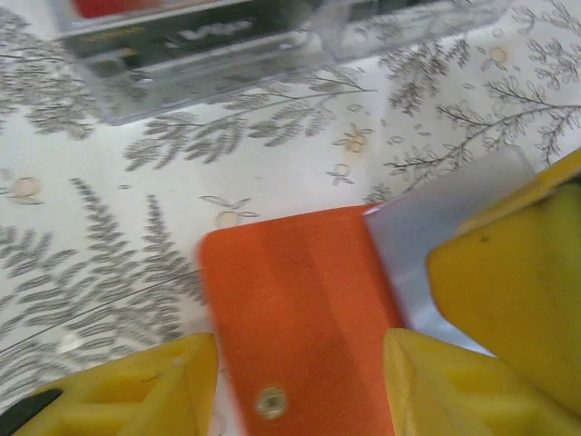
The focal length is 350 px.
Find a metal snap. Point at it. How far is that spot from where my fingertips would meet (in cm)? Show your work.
Where the fingertips would meet: pixel (300, 348), depth ≈ 9.4 cm
Metal snap: pixel (270, 401), depth ≈ 12.1 cm
Forward = object depth − fingertip depth = 12.1 − 9.4 = 2.7 cm
Right of the fingertips ≈ -1.0 cm
Down from the fingertips ≈ 2.9 cm
Straight-line distance = √(forward² + right² + down²) = √(2.7² + (-1.0)² + 2.9²) = 4.1 cm
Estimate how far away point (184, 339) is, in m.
0.087
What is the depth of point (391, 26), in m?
0.171
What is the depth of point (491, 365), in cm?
7.0
